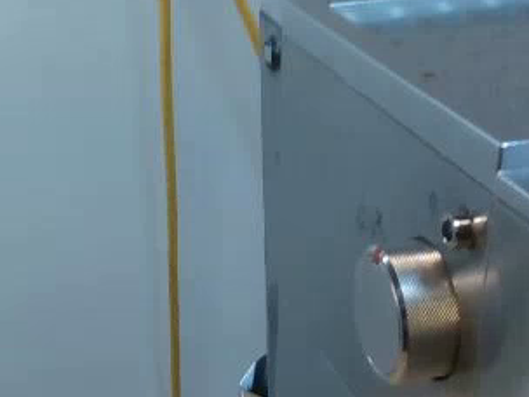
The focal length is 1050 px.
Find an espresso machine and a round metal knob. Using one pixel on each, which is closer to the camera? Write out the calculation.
Espresso machine: at (493, 136), depth: about 23.5 cm
Round metal knob: at (404, 300), depth: about 26.3 cm
Comparison: 23.5 < 26.3
Closer: espresso machine
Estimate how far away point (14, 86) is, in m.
1.032
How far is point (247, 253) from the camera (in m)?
1.157
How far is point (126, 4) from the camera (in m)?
1.026
